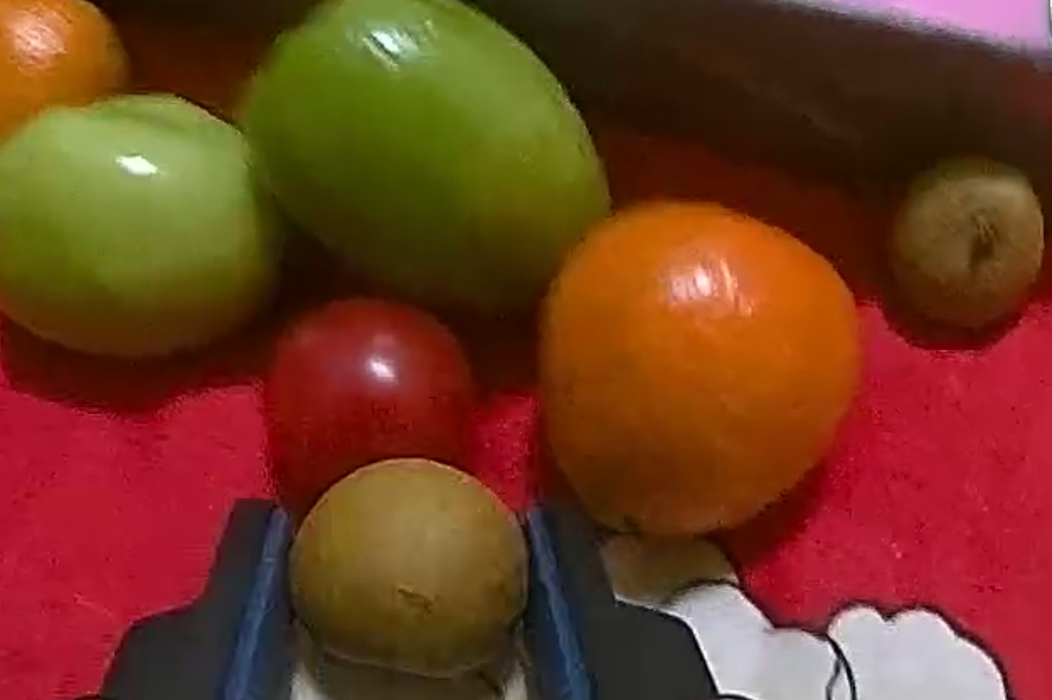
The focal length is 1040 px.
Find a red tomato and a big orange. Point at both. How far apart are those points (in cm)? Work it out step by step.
Red tomato: pixel (372, 396), depth ~ 12.9 cm
Big orange: pixel (697, 365), depth ~ 11.2 cm
Gap in the image plane ~ 3.7 cm
Depth gap = 12.9 - 11.2 = 1.7 cm
Straight-line distance = sqrt(gap in the image plane**2 + depth gap**2) = sqrt(3.7**2 + 1.7**2) = 4.1 cm
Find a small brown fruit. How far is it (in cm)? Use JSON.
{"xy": [966, 241], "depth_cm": 12.5}
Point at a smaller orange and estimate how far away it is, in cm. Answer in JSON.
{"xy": [26, 66], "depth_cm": 16.3}
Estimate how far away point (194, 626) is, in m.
0.093
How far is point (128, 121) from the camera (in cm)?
14.6
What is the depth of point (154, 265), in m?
0.140
